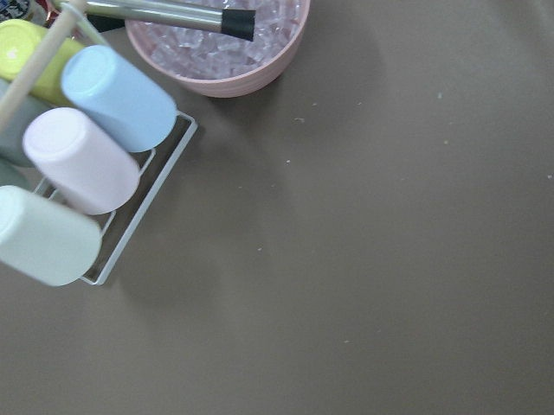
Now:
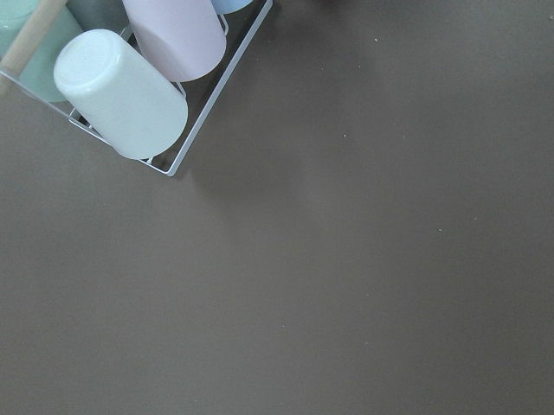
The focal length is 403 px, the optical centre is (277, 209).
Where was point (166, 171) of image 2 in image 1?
[95, 281]
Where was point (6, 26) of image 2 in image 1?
out of view
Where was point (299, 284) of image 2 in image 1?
[212, 393]
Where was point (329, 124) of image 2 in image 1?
[245, 237]
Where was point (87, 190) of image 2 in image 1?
[24, 297]
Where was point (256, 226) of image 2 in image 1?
[175, 334]
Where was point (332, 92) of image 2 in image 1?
[249, 208]
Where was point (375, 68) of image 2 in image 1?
[287, 187]
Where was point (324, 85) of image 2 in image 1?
[241, 201]
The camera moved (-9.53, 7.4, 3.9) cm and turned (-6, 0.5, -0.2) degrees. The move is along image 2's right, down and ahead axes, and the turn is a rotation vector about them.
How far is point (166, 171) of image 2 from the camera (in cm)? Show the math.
In image 1: (95, 281)
Lens distortion: small
With the camera's turn undone = (95, 281) rotated by (6, -0.5, 0.2) degrees = (93, 238)
Disparity in x = 93 - 166 = -73 px
Pixels from centre = 93 - 277 = -184 px
Depth = (focal length * move right - pixels from centre * move ahead) / disparity = (403 * (-9.53) - (-184) * 3.9) / (-73) = (-3840.59 - (-717.6)) / (-73) = -3122.99 / (-73) = 42.8 cm
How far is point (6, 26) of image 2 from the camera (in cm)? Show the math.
In image 1: out of view, so can't triangulate
Estimated depth: about 28.7 cm
